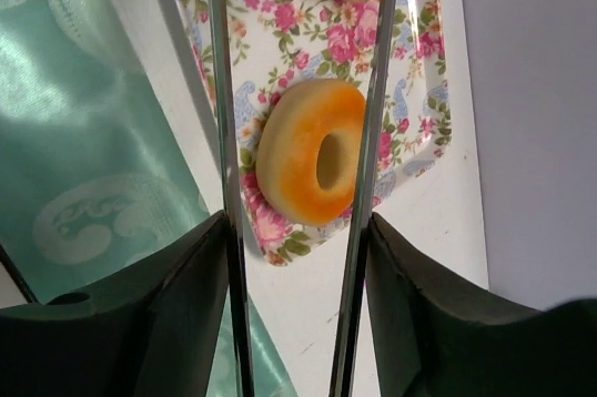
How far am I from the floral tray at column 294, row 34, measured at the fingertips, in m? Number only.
0.169
